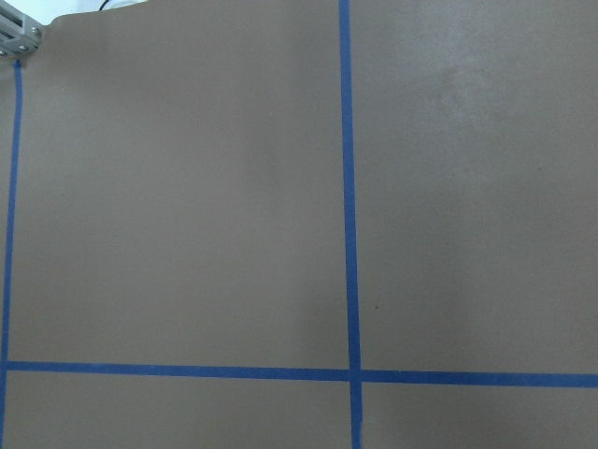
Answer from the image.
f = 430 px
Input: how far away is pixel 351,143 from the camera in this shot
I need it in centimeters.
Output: Approximately 39.5 cm.
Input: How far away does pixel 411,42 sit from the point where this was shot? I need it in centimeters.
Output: Approximately 39.0 cm.
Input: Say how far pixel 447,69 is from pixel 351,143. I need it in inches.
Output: Approximately 4.1 in.
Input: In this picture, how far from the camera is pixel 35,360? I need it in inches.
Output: Approximately 18.4 in.
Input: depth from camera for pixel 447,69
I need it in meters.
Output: Approximately 0.378 m.
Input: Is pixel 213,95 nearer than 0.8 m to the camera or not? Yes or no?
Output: Yes.
